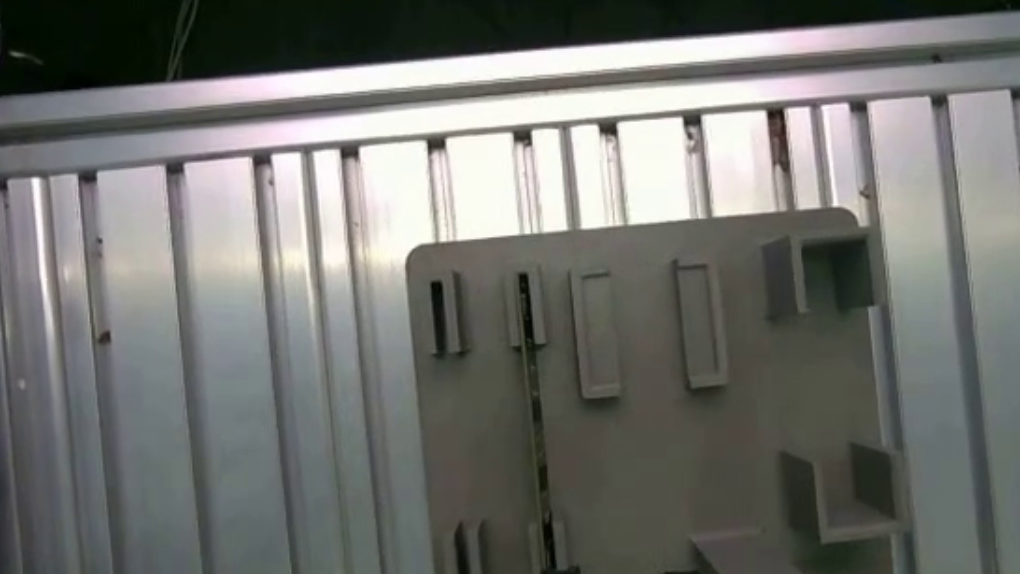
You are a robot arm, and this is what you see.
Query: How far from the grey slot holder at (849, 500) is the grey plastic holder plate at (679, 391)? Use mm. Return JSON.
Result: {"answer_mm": 91}
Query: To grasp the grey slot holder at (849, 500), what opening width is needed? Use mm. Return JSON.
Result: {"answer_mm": 48}
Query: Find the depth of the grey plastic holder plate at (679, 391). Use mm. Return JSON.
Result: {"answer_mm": 333}
